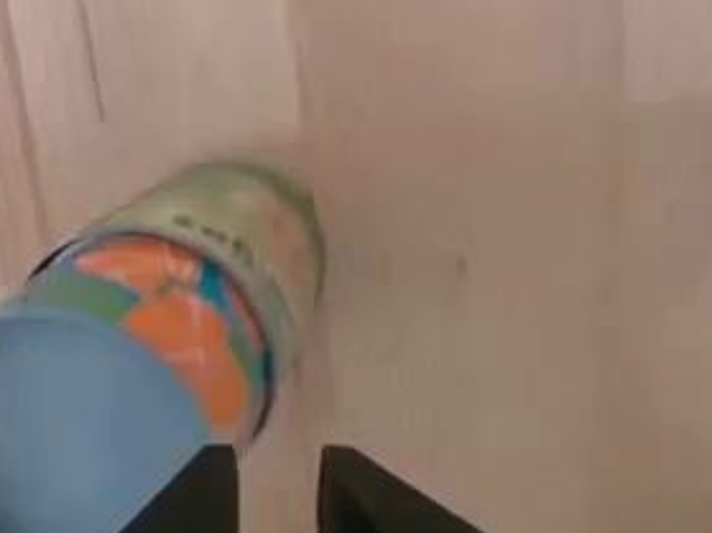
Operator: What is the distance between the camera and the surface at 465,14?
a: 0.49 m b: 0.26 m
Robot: b
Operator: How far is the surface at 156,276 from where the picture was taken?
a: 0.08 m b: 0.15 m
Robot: b
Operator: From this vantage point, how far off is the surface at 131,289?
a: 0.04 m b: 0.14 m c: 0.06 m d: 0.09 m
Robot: b
